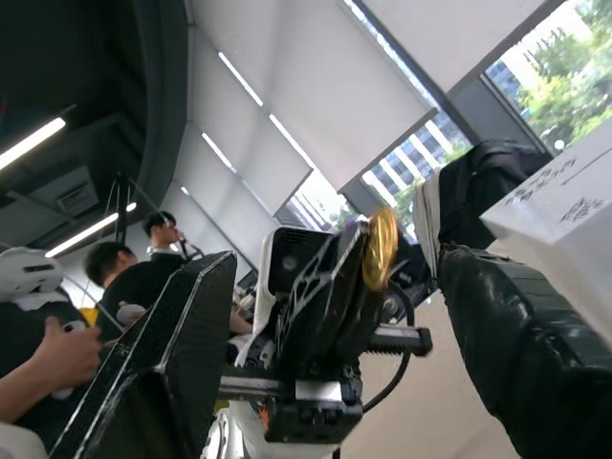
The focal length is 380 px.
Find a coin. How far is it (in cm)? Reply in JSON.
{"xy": [383, 248], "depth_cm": 9.1}
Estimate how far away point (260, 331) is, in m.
0.153
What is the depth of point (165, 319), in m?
0.066
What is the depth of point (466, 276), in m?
0.085
